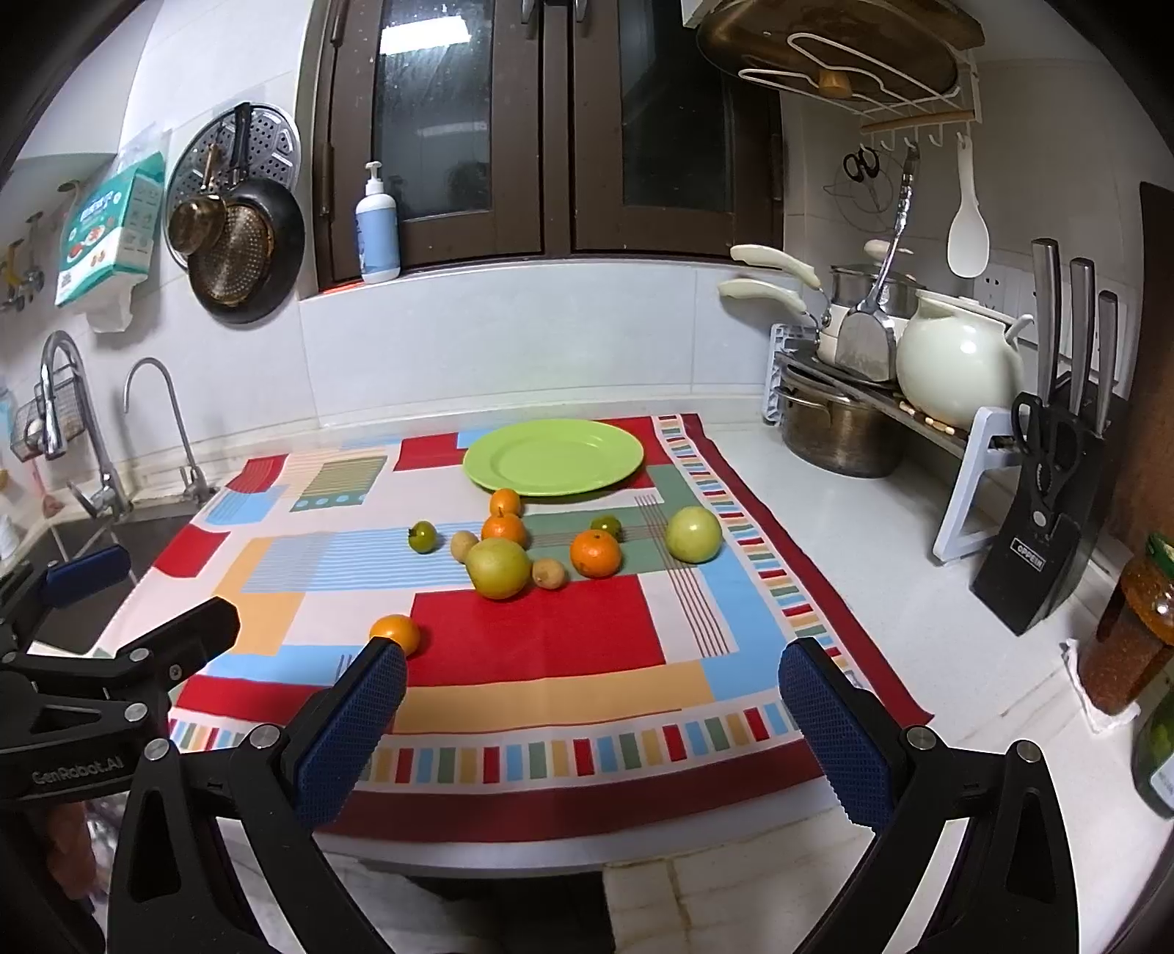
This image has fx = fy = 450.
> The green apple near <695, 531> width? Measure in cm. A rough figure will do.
5cm
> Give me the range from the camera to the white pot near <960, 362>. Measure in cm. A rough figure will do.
30cm
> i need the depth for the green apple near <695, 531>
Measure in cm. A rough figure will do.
37cm
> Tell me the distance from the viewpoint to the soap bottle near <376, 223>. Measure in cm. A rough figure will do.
48cm
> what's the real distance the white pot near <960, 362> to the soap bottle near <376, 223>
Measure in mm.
716mm
